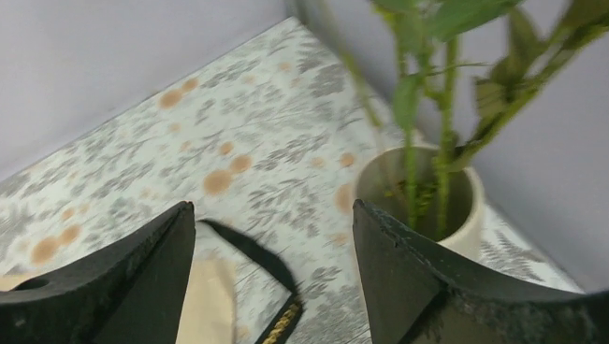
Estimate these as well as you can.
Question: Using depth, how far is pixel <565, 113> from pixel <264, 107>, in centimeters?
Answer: about 37.6 cm

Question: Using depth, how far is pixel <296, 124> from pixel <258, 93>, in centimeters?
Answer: about 9.4 cm

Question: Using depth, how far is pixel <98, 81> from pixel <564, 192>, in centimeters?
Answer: about 63.1 cm

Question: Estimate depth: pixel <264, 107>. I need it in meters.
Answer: about 0.590 m

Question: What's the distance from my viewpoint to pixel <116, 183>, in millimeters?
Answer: about 574 mm

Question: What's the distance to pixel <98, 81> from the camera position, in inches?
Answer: about 24.3 in

